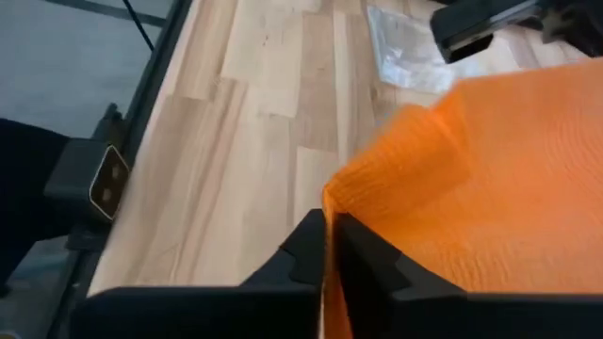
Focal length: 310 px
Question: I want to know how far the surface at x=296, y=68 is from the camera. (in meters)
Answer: Its depth is about 0.360 m.

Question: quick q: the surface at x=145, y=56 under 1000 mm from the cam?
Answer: no

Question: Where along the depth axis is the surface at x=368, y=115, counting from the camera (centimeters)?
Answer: 35.1 cm, roughly.

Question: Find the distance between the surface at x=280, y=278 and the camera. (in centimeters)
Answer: Estimated at 6.1 cm.

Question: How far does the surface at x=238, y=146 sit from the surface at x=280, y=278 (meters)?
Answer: Roughly 0.240 m.

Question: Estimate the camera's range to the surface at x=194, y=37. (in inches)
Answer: About 13.6 in from the camera.

